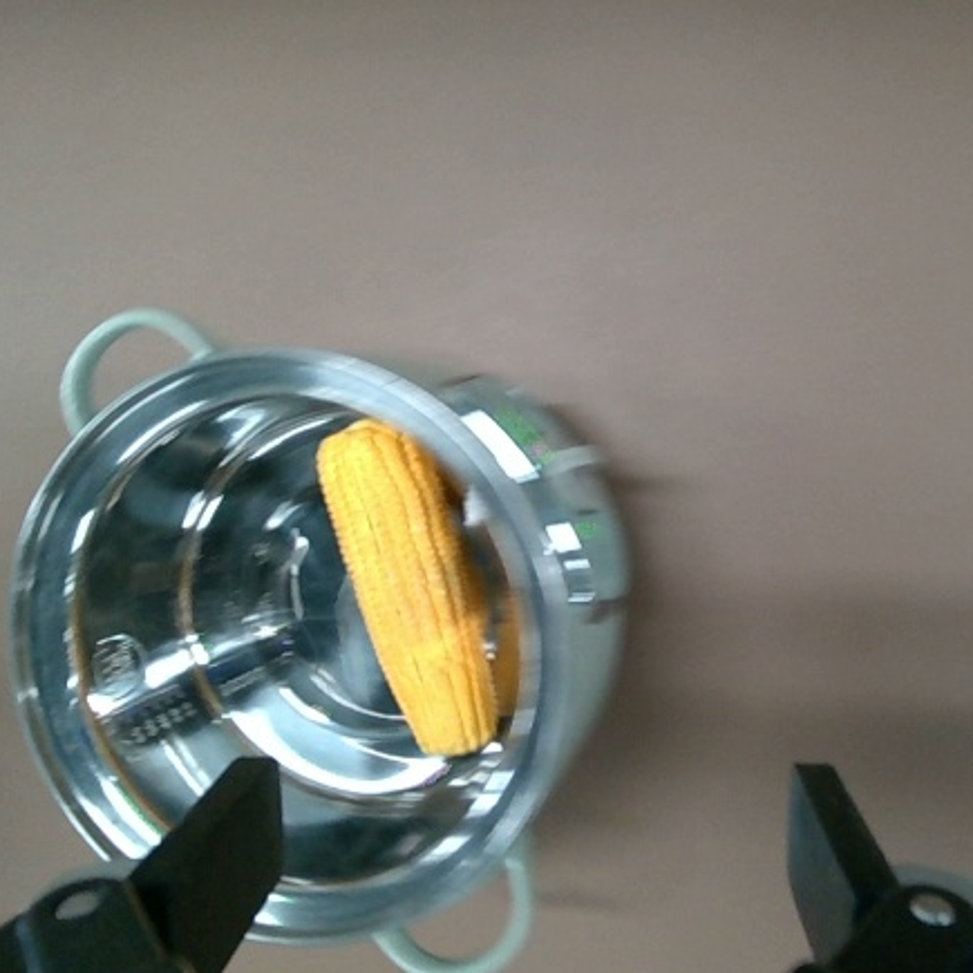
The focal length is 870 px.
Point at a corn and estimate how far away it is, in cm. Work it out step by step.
Position in the image: (410, 587)
Edge pixels: (360, 604), (475, 567)
Apparent size = √((475 - 360)² + (604 - 567)²) = 121 px
Actual size ≈ 5.2 cm
Depth = focal length × actual size / apparent size = 870 × 5.2 / 121 = 37.4 cm
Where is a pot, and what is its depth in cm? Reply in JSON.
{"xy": [48, 602], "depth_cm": 33.8}
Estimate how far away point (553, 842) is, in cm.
46.5
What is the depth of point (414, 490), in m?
0.361
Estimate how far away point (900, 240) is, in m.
0.425
